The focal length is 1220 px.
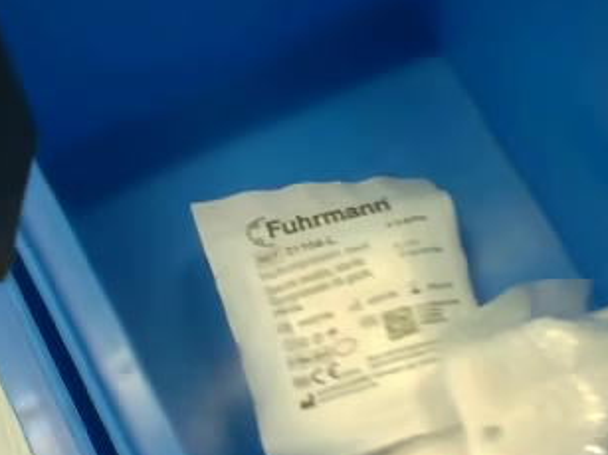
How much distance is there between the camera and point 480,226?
0.38 metres

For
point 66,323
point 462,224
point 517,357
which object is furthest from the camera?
point 462,224

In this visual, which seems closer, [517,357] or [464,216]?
[517,357]

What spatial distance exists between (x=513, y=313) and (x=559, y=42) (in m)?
0.07

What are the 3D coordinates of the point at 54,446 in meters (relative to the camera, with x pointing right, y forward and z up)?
(-0.048, 0.243, -0.043)

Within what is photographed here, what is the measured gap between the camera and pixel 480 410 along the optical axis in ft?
1.03

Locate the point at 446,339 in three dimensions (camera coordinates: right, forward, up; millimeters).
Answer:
(38, 323, -30)

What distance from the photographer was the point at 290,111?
403 mm

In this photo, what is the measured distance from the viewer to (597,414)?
0.30m

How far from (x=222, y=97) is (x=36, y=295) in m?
0.16

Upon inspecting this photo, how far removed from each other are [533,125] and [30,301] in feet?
0.54

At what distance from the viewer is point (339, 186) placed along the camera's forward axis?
0.35 m

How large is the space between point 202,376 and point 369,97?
0.365ft

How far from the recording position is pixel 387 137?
0.39m

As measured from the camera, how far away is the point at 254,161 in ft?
1.29

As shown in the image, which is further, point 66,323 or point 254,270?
point 254,270

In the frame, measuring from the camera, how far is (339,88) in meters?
0.41

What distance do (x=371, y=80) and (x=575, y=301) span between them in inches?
4.23

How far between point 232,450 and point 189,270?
0.06 m

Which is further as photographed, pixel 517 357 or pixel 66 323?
pixel 517 357

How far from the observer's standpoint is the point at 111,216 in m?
0.39

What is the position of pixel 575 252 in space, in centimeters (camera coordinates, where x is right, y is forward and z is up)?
(8.2, 36.6, -0.7)

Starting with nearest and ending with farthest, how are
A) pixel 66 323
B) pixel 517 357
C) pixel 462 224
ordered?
pixel 66 323, pixel 517 357, pixel 462 224
